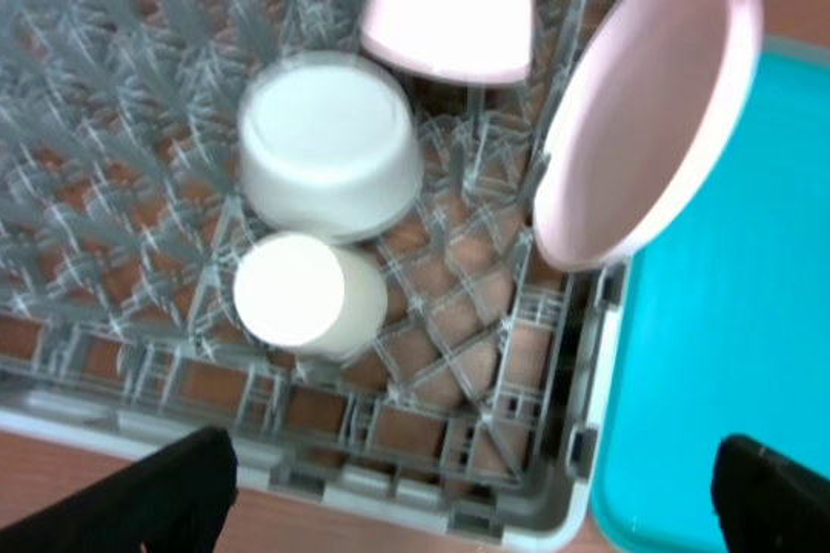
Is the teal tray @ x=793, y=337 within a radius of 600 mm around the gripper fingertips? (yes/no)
Yes.
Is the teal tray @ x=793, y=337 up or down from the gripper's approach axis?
Down.
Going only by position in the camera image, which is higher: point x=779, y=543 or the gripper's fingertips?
The gripper's fingertips.
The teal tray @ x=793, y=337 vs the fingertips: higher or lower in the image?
Higher.
